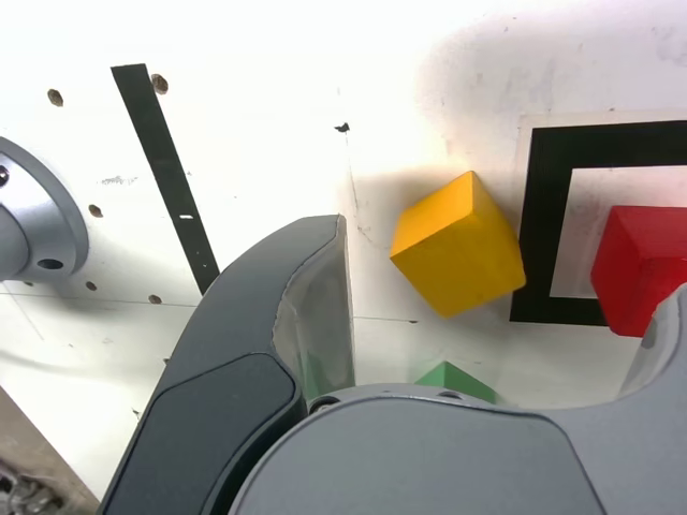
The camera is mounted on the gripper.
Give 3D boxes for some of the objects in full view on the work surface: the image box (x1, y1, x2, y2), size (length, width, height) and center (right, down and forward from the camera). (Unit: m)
yellow cube: [391, 172, 526, 317], [0.042, 0.041, 0.041], [0.051, -0.008, 0.187] m

